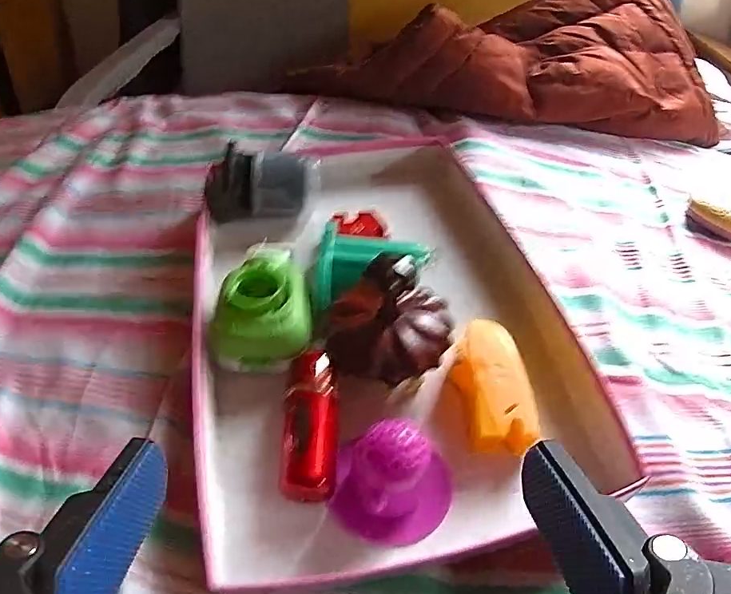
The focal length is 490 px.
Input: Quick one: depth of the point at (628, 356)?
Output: It's about 26.4 cm away.
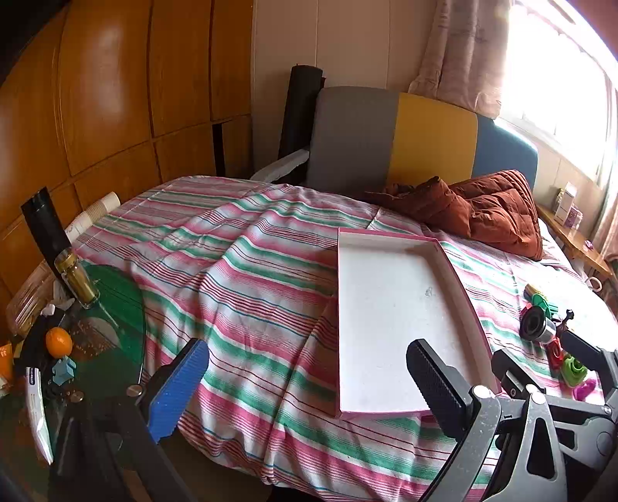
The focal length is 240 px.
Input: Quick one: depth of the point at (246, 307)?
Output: It's about 30.7 cm away.
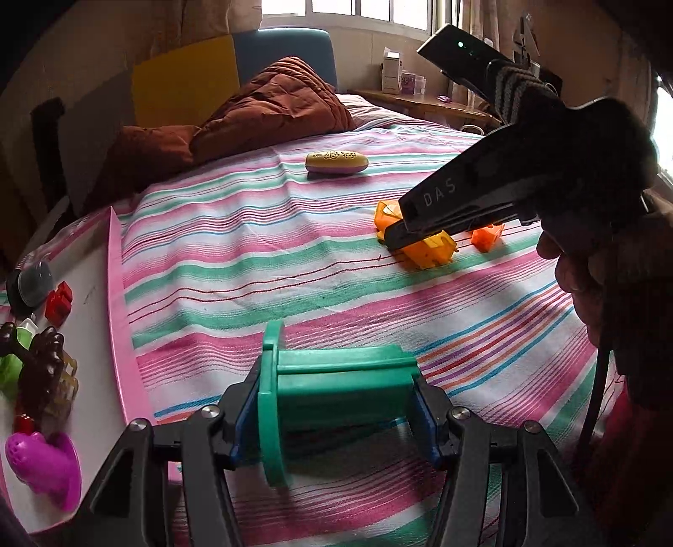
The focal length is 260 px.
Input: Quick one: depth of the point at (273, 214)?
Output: It's about 22.4 cm away.
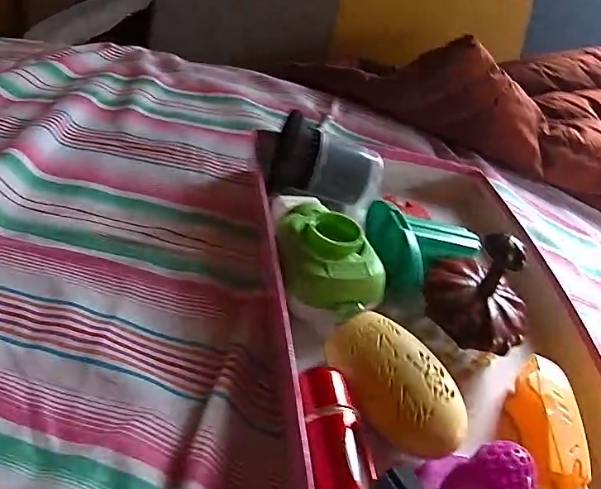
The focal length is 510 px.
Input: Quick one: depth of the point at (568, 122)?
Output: It's about 57.3 cm away.
